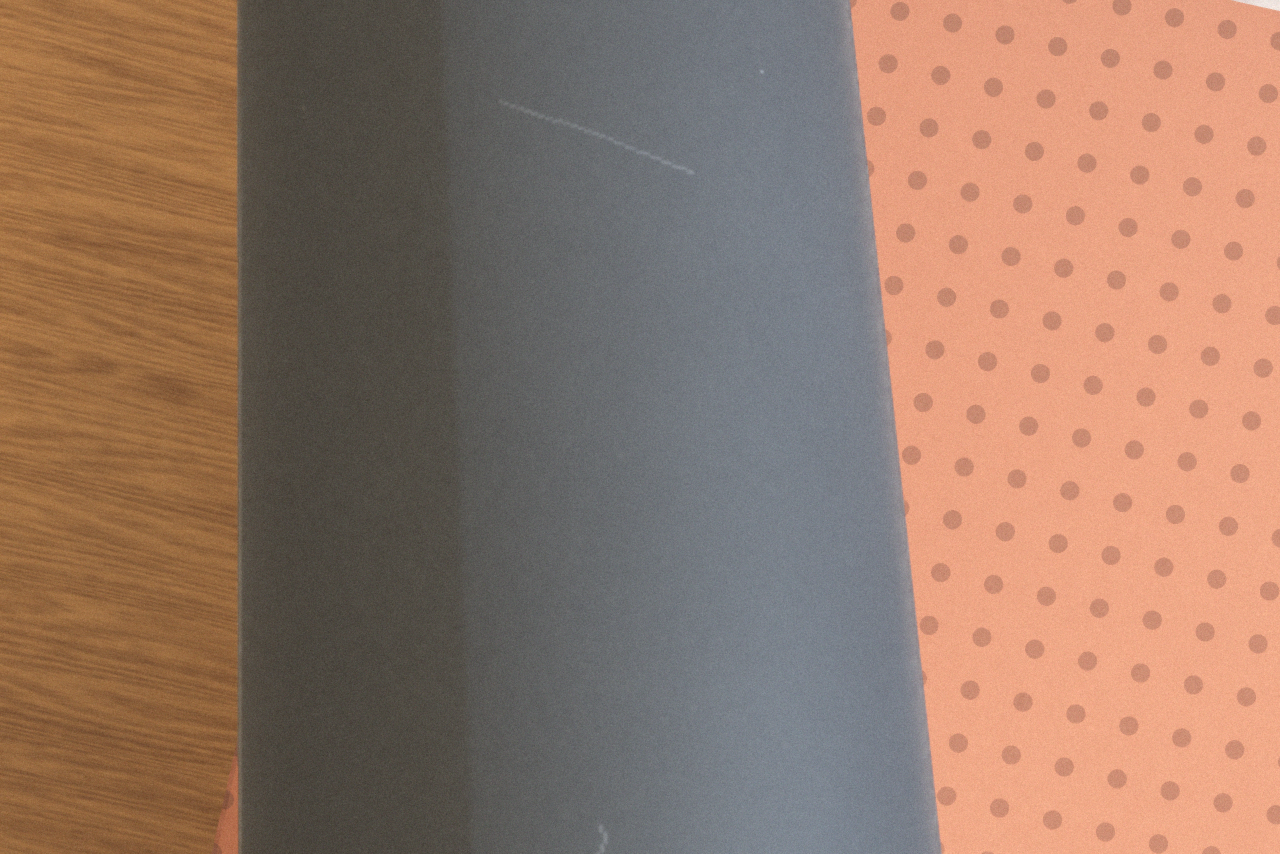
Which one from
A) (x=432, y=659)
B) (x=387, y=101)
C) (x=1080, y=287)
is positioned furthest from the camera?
(x=1080, y=287)

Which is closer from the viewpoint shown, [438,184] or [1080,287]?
[438,184]

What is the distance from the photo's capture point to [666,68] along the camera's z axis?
0.292 m

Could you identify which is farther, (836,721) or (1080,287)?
(1080,287)

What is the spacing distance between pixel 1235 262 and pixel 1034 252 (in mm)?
72

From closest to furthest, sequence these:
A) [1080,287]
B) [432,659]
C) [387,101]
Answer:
[432,659] → [387,101] → [1080,287]

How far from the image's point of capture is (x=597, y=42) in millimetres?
290

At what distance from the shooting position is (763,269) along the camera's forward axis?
287 millimetres

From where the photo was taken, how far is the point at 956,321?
0.957 meters

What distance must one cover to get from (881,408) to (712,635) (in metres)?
0.047

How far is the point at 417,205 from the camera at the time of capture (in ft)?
0.936

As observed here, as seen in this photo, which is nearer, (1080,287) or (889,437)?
(889,437)

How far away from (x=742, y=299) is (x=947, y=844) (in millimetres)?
696

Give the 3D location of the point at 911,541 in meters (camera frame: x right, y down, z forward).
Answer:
(0.098, 0.041, 0.955)

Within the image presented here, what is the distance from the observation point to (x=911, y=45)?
3.146ft

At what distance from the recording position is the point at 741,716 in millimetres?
264

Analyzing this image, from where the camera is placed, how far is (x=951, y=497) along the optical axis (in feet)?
3.134

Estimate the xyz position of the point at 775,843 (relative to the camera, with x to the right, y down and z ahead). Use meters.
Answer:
(0.013, 0.041, 0.260)

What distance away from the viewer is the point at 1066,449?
956mm

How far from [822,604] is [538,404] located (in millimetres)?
36

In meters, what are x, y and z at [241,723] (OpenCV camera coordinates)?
(-0.043, 0.032, 0.290)

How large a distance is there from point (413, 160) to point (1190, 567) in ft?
2.320

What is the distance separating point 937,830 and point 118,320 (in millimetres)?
1367
